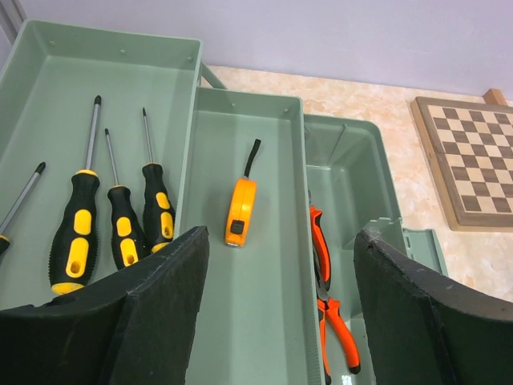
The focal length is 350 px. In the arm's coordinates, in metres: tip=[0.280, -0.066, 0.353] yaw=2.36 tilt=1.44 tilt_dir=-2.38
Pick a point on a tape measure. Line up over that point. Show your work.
Tape measure: at (245, 186)
Going straight down, the gripper lands at: (236, 332)
Gap right in the image: about -0.005 m (measured parallel to the ground, though from here the point appears right of the landing spot)
Gap up in the image: about 0.123 m
Image right, in the arm's axes = (cos(yaw), sin(yaw)) = (cos(2.36), sin(2.36)) = (-0.710, 0.704)
Image up, in the arm's axes = (-sin(yaw), cos(yaw)) = (-0.704, -0.710)
Move = gap right * image right + gap up * image up = -0.005 * (-0.710, 0.704) + 0.123 * (-0.704, -0.710) = (-0.083, -0.091) m
New position = tip + move = (0.280, -0.066) + (-0.083, -0.091) = (0.197, -0.157) m
Distance to move = sqrt((-0.083)^2 + (-0.091)^2) = 0.123 m
Lined up already (within 0.02 m)? 0.123 >= 0.02, so no
